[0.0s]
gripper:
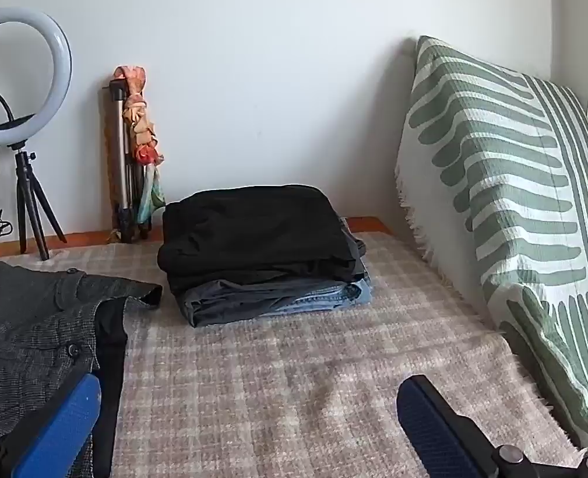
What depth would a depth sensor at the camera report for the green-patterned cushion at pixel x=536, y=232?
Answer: The camera is 51.5 cm from the green-patterned cushion at pixel x=536, y=232.
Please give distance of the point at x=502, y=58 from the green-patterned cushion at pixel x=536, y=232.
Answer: Estimated: 46.7 cm.
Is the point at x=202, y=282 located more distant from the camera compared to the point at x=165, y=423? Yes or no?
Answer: Yes
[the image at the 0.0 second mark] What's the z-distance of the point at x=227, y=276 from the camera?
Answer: Looks like 40.9 cm.
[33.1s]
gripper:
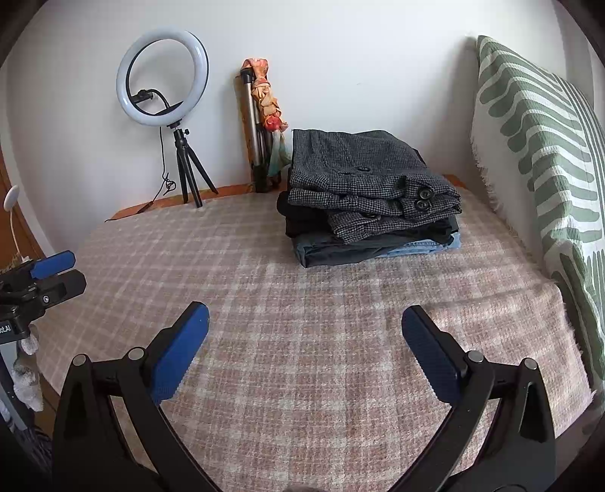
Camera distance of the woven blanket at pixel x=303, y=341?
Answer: 23.6 cm.
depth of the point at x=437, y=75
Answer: I'd say 37.9 cm.
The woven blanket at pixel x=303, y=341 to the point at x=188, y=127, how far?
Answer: Close to 58.2 cm.
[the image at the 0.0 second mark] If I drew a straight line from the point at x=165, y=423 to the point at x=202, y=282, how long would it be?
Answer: Close to 17.1 cm.
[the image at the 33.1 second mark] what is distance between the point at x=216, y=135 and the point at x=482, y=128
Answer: Best guess: 64.9 cm.
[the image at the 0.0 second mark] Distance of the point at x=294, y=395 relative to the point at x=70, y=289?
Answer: Looks like 35.1 cm.
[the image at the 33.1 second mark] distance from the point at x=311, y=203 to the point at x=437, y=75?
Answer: roughly 48.3 cm
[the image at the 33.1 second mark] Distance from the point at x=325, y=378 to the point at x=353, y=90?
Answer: 54.3 cm
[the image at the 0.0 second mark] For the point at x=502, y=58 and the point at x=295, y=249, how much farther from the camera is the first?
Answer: Roughly 25.3 cm farther from the camera.
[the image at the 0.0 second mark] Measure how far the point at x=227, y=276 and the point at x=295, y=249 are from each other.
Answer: roughly 8.7 cm
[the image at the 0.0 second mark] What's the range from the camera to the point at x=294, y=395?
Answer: Estimated at 33.9 cm.
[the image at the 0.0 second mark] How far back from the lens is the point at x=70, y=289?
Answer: Looks like 44.1 cm.
